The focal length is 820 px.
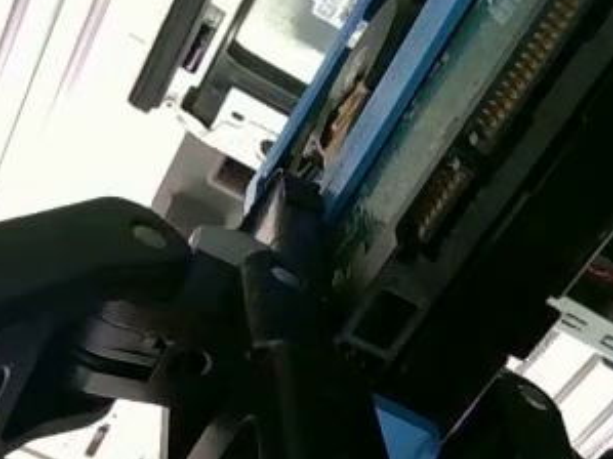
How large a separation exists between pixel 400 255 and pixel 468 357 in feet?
0.065

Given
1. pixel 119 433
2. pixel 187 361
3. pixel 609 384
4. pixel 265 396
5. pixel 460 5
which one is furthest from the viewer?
pixel 119 433

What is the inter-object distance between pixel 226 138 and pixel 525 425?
0.740ft

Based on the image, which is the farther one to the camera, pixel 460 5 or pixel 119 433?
pixel 119 433

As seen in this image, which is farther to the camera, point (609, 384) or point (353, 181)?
point (609, 384)

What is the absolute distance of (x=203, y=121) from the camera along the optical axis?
32.2cm

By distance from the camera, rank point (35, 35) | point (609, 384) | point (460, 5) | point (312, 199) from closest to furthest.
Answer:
point (460, 5) → point (312, 199) → point (35, 35) → point (609, 384)

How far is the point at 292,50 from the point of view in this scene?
0.320 m

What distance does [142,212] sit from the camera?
11.6 cm

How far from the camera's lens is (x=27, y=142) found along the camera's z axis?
0.515 metres

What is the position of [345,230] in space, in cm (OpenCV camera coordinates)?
(0.7, 0.0, 14.4)

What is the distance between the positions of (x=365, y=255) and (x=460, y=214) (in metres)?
0.018

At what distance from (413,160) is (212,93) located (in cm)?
20.3

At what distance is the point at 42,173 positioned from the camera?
524mm

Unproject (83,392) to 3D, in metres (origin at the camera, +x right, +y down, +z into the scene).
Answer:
(-0.029, 0.021, 0.105)

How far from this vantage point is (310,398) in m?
0.088

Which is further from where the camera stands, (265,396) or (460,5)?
(460,5)

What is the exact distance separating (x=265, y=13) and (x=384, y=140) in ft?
0.598

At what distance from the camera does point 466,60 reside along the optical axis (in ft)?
0.415

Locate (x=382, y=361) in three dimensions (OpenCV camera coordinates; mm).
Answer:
(12, 20, 123)

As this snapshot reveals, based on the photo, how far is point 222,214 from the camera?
0.524 meters

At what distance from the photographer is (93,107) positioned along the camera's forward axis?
0.502 meters

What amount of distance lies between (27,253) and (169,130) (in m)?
0.419
